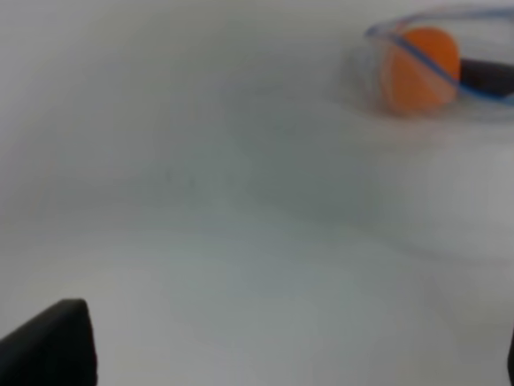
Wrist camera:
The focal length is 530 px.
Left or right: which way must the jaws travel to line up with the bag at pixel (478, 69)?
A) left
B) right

B)

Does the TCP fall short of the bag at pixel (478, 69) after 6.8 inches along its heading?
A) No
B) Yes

B)

